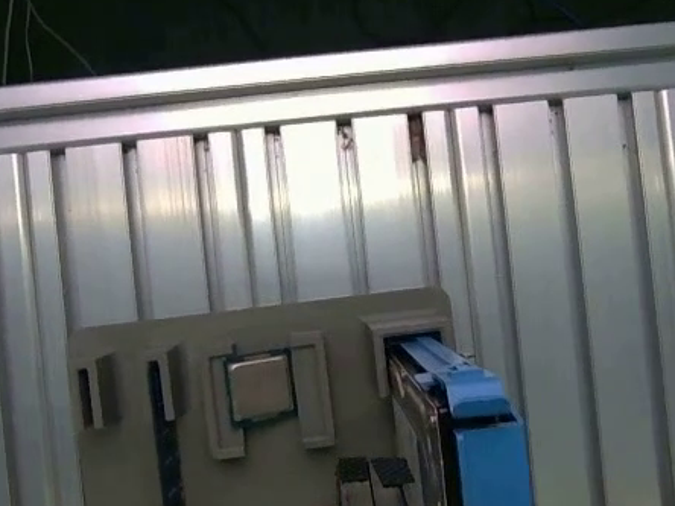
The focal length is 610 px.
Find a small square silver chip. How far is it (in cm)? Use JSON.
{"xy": [254, 389], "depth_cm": 31.4}
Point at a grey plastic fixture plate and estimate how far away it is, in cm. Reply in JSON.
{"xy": [122, 490], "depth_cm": 32.2}
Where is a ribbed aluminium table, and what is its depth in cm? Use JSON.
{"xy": [608, 262], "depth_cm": 33.9}
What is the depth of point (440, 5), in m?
1.179
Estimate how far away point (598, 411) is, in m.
0.336
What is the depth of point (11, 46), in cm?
117.1
